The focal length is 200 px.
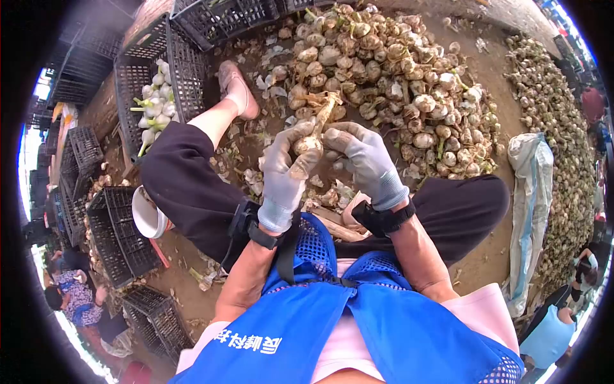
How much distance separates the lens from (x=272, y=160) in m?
0.26

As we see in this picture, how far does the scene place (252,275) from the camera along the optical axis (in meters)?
0.28

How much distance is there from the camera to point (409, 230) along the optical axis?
0.27m

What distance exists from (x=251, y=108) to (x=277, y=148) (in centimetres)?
39.7

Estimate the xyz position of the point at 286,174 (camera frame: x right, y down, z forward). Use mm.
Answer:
(-44, -19, 257)

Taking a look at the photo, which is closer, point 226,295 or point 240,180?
point 226,295

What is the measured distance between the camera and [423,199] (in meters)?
0.40

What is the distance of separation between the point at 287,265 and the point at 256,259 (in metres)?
0.05

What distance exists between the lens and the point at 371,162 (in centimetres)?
24.5

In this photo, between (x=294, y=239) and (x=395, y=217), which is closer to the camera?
(x=395, y=217)

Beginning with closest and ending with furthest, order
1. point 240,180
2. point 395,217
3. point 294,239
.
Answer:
point 395,217 < point 294,239 < point 240,180

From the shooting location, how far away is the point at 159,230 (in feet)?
1.69

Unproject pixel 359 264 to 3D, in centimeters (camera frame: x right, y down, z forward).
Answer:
(6.2, 12.1, 29.9)

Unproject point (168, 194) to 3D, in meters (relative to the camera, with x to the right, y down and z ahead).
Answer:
(-0.257, 0.009, 0.263)

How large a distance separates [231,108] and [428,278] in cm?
60.5

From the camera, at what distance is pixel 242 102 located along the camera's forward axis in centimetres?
53.5

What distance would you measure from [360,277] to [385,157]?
0.19 metres

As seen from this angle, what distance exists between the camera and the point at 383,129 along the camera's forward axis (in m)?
0.63

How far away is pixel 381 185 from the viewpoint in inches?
10.00

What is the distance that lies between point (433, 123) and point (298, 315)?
0.63 m

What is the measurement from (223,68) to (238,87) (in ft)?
0.37

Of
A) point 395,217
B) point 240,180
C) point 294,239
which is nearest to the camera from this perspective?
point 395,217
